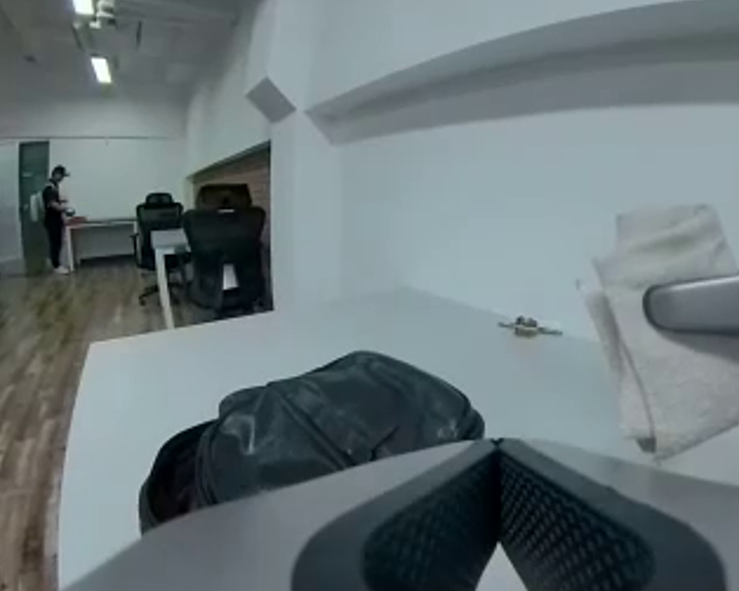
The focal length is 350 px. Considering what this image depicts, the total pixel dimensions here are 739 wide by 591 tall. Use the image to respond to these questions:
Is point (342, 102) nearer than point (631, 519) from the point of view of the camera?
No

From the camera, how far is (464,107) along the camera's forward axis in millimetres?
997

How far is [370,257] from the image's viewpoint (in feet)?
5.13

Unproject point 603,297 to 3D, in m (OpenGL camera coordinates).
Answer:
(0.146, -0.003, -0.191)

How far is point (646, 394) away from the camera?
0.16 metres

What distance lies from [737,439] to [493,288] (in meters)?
0.76

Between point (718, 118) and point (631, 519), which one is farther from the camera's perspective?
point (718, 118)

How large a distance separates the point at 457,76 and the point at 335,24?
723 mm

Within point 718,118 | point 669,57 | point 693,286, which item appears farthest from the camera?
point 669,57

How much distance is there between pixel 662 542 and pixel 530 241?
0.93 metres

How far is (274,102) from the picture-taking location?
1.68 m

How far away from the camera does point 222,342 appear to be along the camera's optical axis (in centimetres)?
84.7

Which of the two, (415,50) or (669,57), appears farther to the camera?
(415,50)

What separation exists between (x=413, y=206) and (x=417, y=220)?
5.7cm

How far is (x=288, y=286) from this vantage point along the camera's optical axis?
6.303 feet

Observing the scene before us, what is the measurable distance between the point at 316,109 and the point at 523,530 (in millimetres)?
1756

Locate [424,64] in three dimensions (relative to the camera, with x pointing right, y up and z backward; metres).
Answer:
(0.122, 0.671, -0.921)

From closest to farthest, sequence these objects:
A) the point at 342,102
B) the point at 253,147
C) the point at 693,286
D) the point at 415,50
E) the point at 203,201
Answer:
the point at 693,286 < the point at 415,50 < the point at 342,102 < the point at 203,201 < the point at 253,147

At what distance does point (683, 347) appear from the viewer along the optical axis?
0.14 meters

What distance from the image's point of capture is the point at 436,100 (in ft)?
3.60

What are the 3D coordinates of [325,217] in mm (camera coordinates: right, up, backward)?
(-219, 373, -1773)

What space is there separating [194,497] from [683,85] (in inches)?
41.03

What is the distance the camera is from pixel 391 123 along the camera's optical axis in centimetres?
131.5
